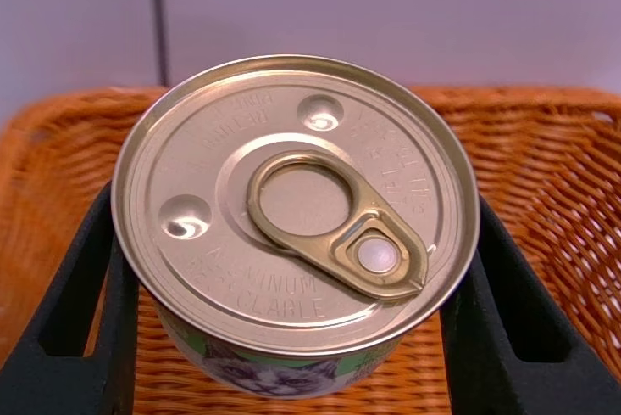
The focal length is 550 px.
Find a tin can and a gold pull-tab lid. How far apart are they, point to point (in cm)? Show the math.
Tin can: pixel (298, 217), depth ≈ 10.1 cm
Gold pull-tab lid: pixel (369, 251), depth ≈ 9.7 cm
Difference across the image ≈ 1.3 cm
Depth difference = 10.1 - 9.7 = 0.4 cm
Straight-line distance = √(difference across the image² + depth difference²) = √(1.3² + 0.4²) = 1.4 cm
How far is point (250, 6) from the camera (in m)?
0.222
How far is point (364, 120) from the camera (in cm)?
11.3
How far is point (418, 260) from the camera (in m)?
0.095
